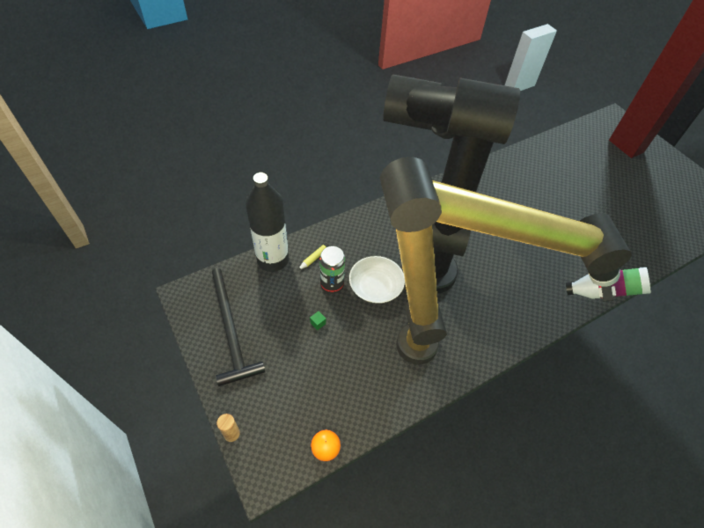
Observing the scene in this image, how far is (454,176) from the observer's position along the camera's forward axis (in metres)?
1.009

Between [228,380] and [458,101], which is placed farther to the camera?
[228,380]

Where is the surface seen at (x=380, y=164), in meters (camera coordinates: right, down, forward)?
(0.159, -0.554, 2.716)

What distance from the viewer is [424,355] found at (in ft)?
3.824

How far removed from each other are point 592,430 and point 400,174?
1.662m

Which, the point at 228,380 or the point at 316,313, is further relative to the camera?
the point at 316,313

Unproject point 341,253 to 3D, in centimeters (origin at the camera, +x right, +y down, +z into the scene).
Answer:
(-2.5, -2.5, 120.2)

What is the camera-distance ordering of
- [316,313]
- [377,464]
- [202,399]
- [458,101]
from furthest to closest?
[377,464] → [316,313] → [202,399] → [458,101]

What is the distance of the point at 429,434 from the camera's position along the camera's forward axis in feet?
6.154

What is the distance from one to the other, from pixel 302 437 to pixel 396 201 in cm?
62.4

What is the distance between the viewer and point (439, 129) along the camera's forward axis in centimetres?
120.9

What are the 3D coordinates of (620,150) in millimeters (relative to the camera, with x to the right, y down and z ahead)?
(919, -390, 1675)

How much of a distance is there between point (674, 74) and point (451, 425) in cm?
138.5

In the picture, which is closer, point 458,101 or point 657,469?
point 458,101

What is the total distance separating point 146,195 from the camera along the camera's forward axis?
2.509 metres

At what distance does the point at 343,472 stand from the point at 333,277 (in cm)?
91.5

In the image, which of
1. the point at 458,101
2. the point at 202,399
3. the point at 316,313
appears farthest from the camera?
the point at 316,313

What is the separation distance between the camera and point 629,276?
1061 millimetres

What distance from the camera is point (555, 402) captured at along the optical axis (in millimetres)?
1969

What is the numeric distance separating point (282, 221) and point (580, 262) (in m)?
0.847

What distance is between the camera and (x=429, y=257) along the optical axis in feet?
2.809

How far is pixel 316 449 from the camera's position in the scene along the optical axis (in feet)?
3.343

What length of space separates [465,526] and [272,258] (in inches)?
46.56
